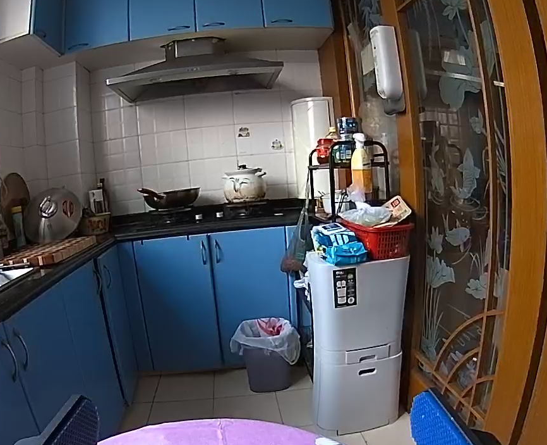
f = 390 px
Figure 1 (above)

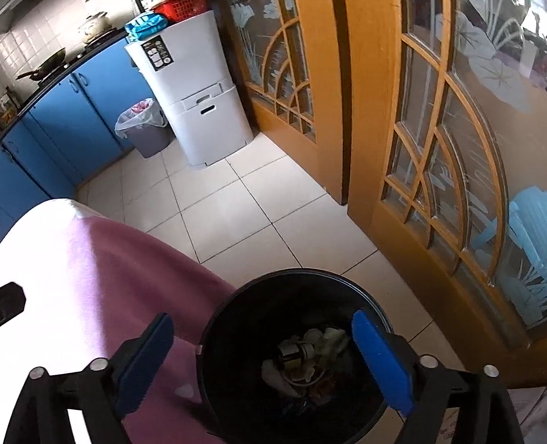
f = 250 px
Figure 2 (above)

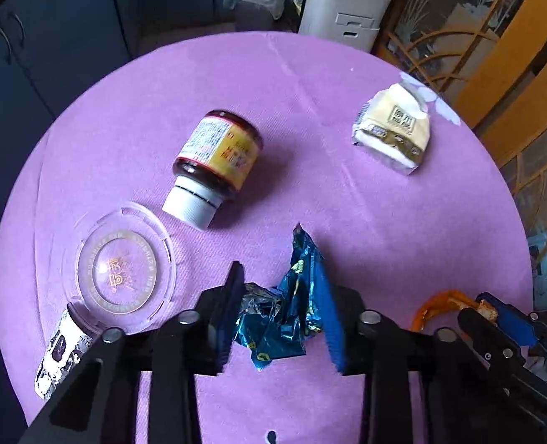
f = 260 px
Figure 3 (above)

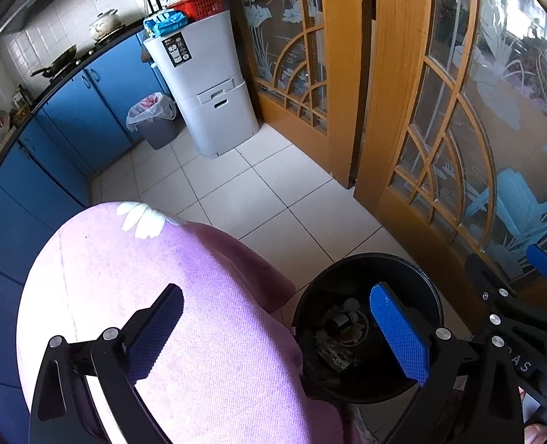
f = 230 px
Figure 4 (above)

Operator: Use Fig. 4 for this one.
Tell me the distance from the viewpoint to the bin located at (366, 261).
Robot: 1.0 ft
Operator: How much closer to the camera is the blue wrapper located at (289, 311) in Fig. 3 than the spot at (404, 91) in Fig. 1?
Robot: 4.0 ft
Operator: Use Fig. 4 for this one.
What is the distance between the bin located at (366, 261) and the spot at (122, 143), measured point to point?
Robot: 5.5 ft
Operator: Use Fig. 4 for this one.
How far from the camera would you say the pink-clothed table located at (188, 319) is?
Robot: 0.6 ft
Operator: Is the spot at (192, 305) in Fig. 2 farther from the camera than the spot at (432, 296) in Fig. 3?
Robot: yes
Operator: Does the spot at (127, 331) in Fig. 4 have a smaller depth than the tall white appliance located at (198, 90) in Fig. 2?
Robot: yes
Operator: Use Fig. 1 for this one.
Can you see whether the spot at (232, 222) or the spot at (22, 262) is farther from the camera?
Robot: the spot at (232, 222)
